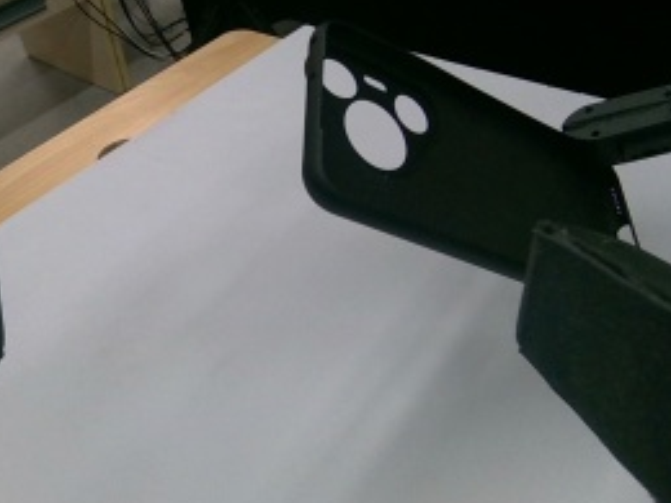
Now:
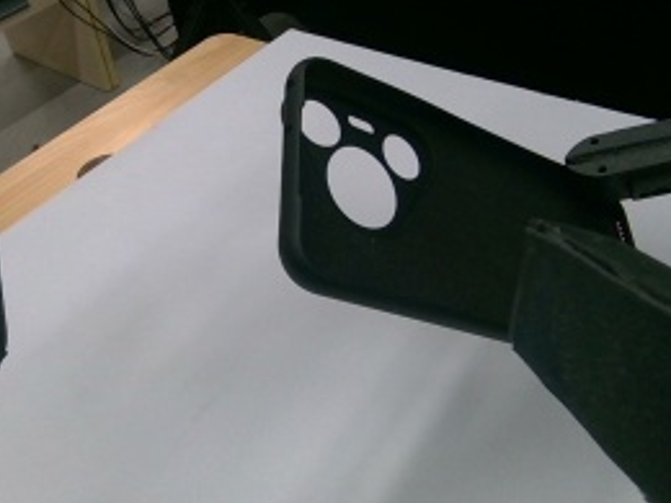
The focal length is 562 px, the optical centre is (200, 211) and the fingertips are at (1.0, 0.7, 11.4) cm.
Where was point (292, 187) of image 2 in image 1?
[315, 122]
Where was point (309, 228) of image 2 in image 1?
[330, 159]
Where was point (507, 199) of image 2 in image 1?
[508, 159]
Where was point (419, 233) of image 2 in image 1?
[427, 177]
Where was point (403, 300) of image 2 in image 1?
[416, 228]
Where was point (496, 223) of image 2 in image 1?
[498, 176]
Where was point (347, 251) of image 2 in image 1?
[363, 184]
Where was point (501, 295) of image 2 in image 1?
[505, 234]
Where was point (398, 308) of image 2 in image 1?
[412, 235]
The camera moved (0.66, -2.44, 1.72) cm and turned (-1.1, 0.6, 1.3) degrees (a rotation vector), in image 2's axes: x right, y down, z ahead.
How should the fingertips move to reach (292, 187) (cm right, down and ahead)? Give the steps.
Same point in image 1: (315, 122)
Lens distortion: small
With the camera's turn undone = (315, 122) rotated by (1.1, -0.6, -1.3) degrees = (307, 109)
Disparity in y = 109 - 187 = -78 px
Pixels from centre = 109 - 211 = -102 px
Depth = (focal length · move down - pixels from centre · move ahead) / disparity = (562 · (-2.44) - (-102) · 1.72) / (-78) = (-1371.28 - (-175.44)) / (-78) = -1195.84 / (-78) = 15.3 cm
Right of the camera = (x - centre x) · depth / focal length = (292 - 200) · 15.3 / 562 = 2.5 cm
Down from the camera = (y - centre y) · depth / focal length = (187 - 211) · 15.3 / 562 = -0.7 cm
From the fingertips = (right, down, depth) - fingertips = (2.5, -0.7, 15.3) - (1.0, 0.7, 11.4) = (1.5, -1.4, 3.9) cm
Between the fingers? no
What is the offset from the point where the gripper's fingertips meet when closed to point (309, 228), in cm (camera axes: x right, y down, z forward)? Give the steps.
Same point in image 1: (330, 159)
Lens distortion: small
With the camera's turn undone = (330, 159) rotated by (1.1, -0.6, -1.3) degrees = (323, 145)
Disparity in y = 145 - 228 = -83 px
Pixels from centre = 145 - 211 = -66 px
Depth = (focal length · move down - pixels from centre · move ahead) / disparity = (562 · (-2.44) - (-66) · 1.72) / (-83) = (-1371.28 - (-113.52)) / (-83) = -1257.76 / (-83) = 15.2 cm
Right of the camera = (x - centre x) · depth / focal length = (309 - 200) · 15.2 / 562 = 2.9 cm
Down from the camera = (y - centre y) · depth / focal length = (228 - 211) · 15.2 / 562 = 0.5 cm
From the fingertips = (right, down, depth) - fingertips = (2.9, 0.5, 15.2) - (1.0, 0.7, 11.4) = (1.9, -0.2, 3.8) cm
Between the fingers? no
